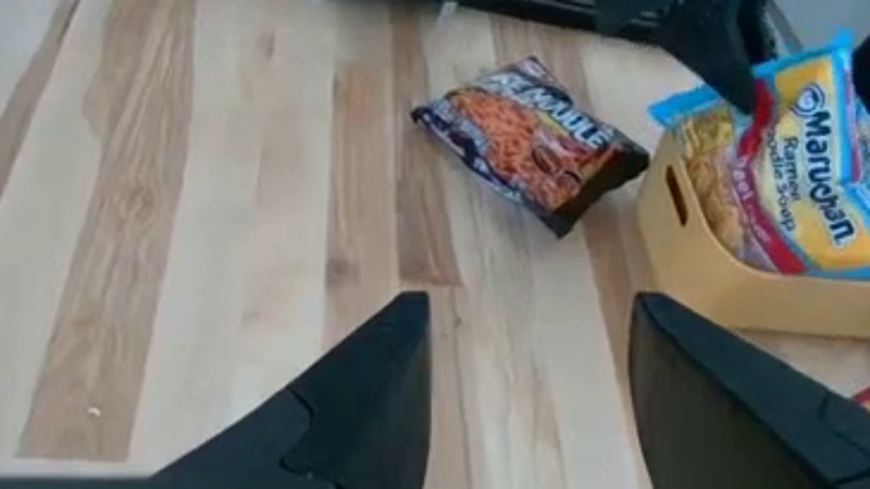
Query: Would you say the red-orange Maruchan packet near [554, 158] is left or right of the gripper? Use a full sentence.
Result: Measured against the claw, the red-orange Maruchan packet near [554, 158] lies right.
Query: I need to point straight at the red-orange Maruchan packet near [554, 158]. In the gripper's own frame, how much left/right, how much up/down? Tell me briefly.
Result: It's 5.1 cm right and 10.0 cm down.
